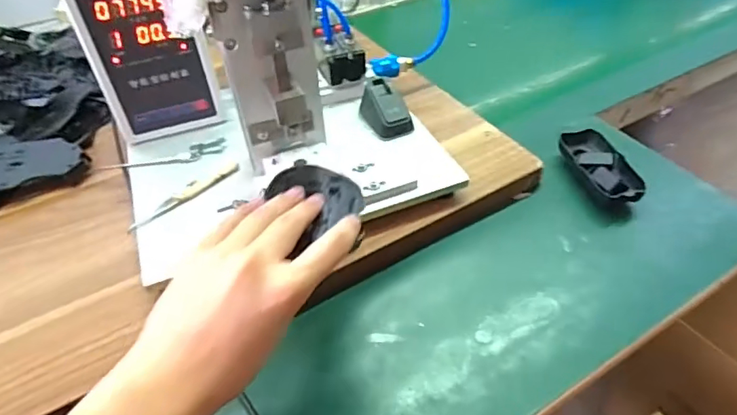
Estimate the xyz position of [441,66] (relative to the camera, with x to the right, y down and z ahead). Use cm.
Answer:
(18.5, -35.5, 129.1)

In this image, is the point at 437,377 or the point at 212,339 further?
the point at 437,377

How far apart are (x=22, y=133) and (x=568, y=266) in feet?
2.08

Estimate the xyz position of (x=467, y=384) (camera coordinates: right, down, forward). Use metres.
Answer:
(0.079, 0.139, 0.410)

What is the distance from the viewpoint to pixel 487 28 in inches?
50.24

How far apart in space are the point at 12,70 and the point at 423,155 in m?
0.56

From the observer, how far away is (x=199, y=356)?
281 millimetres

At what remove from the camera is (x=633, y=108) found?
706 mm

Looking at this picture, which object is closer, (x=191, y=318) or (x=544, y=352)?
(x=191, y=318)

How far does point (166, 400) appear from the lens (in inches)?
10.73

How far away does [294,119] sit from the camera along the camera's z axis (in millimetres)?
423

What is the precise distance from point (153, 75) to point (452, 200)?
0.33 meters

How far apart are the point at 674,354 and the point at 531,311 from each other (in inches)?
23.36

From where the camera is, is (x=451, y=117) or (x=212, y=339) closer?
(x=212, y=339)

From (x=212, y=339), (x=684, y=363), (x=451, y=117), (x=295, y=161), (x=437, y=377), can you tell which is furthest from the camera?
(x=684, y=363)

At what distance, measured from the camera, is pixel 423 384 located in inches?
16.26

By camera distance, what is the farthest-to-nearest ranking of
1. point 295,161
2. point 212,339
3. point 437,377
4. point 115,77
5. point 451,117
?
point 451,117 > point 115,77 > point 295,161 > point 437,377 > point 212,339

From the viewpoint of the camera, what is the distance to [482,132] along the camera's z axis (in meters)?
0.59

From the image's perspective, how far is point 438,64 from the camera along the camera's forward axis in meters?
1.29

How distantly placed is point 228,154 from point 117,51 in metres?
0.14

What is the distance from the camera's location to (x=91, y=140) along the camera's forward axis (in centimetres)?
62.3

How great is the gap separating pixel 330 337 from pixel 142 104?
1.026 feet

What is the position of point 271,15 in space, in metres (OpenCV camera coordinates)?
(-0.069, -0.138, 0.374)
